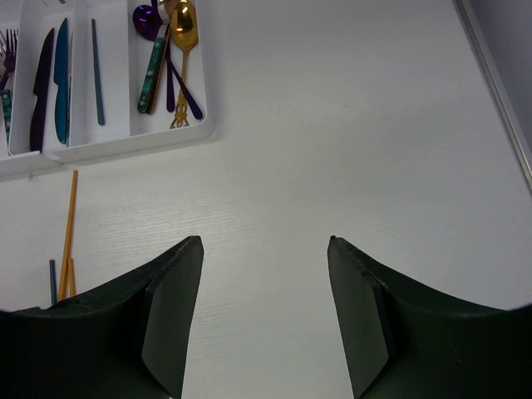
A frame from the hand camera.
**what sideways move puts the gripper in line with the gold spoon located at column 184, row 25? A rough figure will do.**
11 centimetres to the left

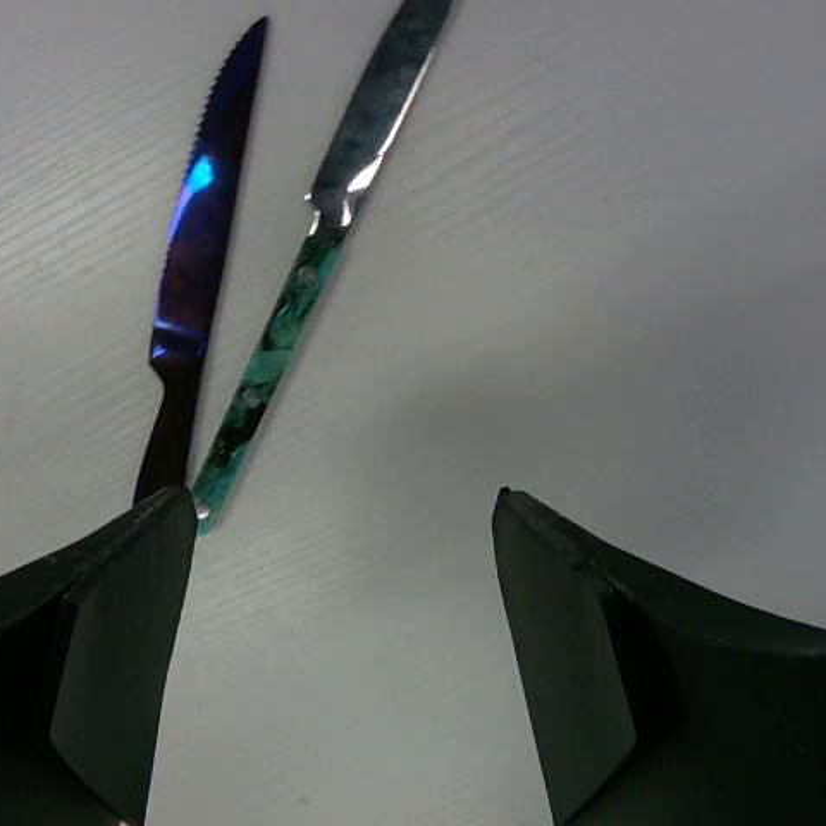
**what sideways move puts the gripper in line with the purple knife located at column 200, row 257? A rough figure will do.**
5 centimetres to the left

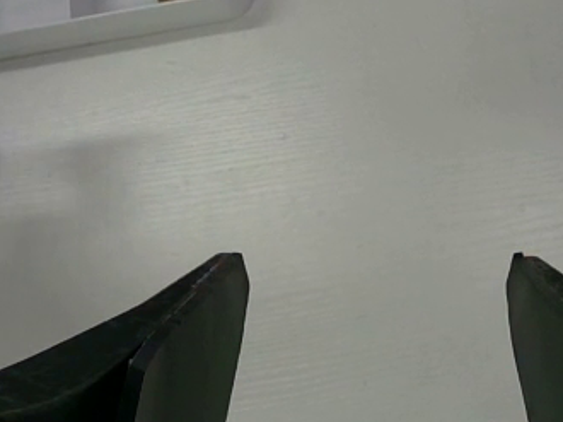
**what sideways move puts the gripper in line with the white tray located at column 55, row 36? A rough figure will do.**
19 centimetres to the left

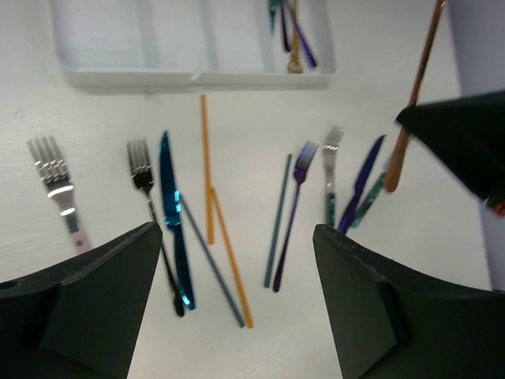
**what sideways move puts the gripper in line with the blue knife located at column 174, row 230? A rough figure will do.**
8 centimetres to the left

